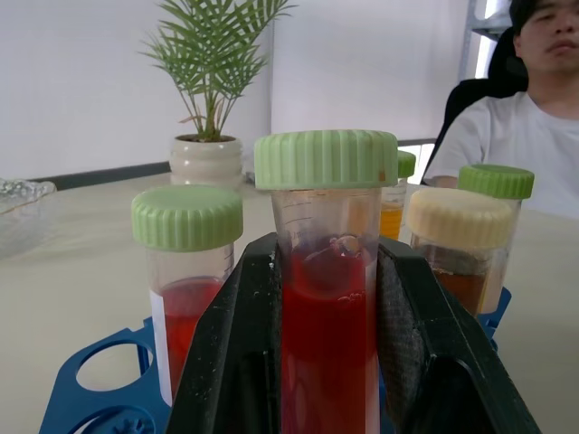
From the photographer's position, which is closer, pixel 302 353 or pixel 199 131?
pixel 302 353

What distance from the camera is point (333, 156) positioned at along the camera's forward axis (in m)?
0.069

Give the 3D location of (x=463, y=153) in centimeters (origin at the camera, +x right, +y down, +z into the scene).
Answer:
(43.9, -16.4, 89.8)

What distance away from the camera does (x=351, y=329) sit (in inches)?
3.15

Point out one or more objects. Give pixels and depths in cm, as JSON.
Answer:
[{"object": "pale green cap", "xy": [187, 221], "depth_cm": 10.4}, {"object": "cream cap", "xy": [460, 219], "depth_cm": 12.4}, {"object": "red tube", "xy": [326, 344], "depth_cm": 8.0}]

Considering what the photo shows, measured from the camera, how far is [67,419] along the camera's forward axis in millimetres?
121

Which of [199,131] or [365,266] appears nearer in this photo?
[365,266]

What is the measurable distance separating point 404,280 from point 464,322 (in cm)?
1.3

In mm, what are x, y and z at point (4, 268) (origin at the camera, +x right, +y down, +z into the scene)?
(-235, 42, 290)

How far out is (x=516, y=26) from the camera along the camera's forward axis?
0.823 metres

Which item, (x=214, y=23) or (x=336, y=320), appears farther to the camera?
(x=214, y=23)

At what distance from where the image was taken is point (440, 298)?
65 mm

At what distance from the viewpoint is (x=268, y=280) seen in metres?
0.069

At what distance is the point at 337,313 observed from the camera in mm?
79

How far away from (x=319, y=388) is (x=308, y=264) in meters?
0.030

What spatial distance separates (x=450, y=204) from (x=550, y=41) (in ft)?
3.049

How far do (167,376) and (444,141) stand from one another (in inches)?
37.33

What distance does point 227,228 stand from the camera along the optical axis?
112mm
